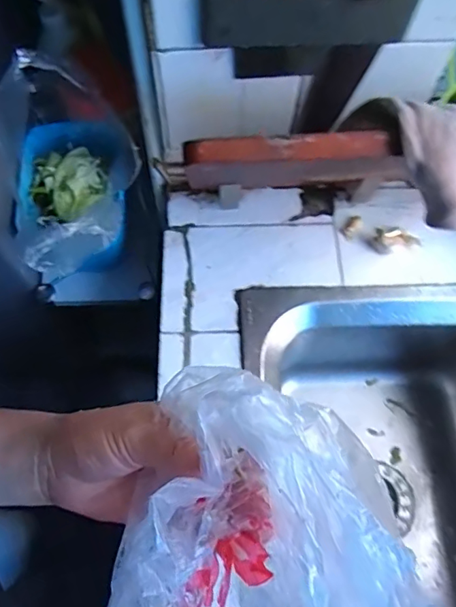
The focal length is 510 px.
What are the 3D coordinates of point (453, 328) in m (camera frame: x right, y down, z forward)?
(0.286, 0.031, 0.653)

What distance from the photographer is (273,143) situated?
434 mm

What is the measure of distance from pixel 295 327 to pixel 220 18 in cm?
35.6

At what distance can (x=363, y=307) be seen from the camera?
637mm

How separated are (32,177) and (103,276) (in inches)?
7.26

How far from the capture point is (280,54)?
49.9 centimetres

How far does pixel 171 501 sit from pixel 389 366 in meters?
0.61

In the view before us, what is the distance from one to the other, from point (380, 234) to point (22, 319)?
560mm

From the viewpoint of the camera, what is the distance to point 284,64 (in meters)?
0.51

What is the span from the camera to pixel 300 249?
2.176 ft

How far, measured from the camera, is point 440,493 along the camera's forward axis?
0.75 meters

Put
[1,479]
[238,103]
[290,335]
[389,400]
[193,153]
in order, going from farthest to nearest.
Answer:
[389,400] > [290,335] > [238,103] > [193,153] > [1,479]

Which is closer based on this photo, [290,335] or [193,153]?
[193,153]

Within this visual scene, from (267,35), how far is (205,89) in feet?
0.32

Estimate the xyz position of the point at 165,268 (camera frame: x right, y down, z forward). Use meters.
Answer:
(-0.082, -0.047, 0.652)

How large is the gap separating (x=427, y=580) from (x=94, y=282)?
0.65m

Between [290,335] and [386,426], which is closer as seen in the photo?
[290,335]

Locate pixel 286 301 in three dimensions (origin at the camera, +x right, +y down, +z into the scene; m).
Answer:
(0.072, -0.003, 0.635)

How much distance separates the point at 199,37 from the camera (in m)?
0.48

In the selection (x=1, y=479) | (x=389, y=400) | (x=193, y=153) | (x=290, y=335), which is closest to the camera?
(x=1, y=479)

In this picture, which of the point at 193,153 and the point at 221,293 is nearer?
the point at 193,153

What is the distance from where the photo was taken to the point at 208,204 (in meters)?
0.68

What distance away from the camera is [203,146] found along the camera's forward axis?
432 millimetres
